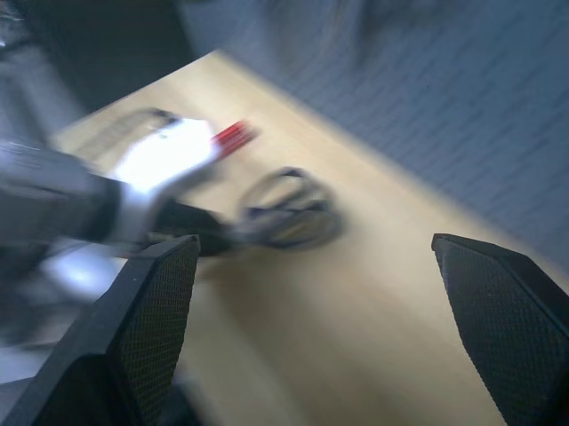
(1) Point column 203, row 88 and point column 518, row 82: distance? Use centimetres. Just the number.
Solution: 42.1
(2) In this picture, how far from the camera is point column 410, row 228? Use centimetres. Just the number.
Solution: 33.4
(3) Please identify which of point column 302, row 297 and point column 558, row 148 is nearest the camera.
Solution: point column 558, row 148
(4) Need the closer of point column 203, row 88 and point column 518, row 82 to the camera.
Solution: point column 518, row 82
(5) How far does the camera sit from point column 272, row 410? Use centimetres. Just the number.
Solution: 26.7
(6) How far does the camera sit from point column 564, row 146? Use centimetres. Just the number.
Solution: 22.8
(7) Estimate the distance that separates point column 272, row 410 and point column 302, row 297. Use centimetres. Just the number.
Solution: 9.3
